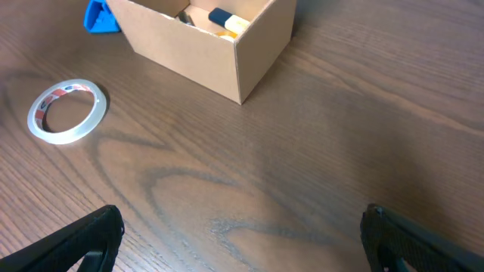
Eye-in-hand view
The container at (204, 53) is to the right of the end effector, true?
No

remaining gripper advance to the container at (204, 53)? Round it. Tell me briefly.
20 centimeters from the fingertips.

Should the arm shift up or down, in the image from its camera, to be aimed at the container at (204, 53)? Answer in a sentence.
That's a move up.

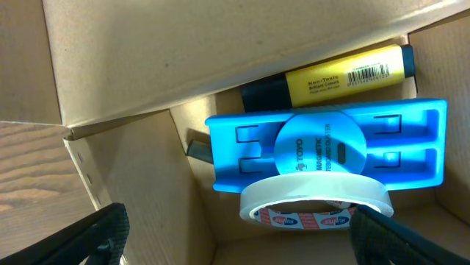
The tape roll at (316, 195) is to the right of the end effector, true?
Yes

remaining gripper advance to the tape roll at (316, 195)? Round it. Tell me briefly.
2 centimeters from the fingertips.

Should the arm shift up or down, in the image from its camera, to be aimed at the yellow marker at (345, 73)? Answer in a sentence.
That's a move up.

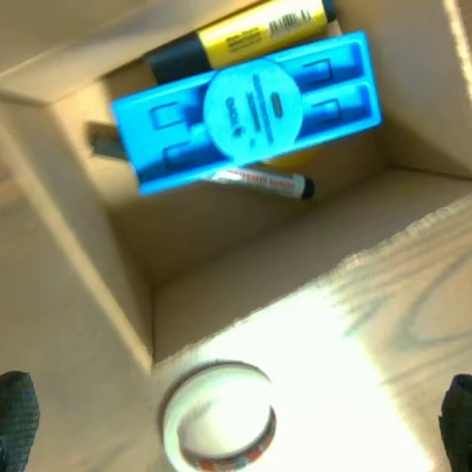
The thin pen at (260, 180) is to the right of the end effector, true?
Yes

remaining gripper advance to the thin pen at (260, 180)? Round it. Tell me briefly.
19 centimeters from the fingertips.

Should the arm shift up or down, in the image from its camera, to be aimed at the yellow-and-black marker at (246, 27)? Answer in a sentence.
That's a move up.

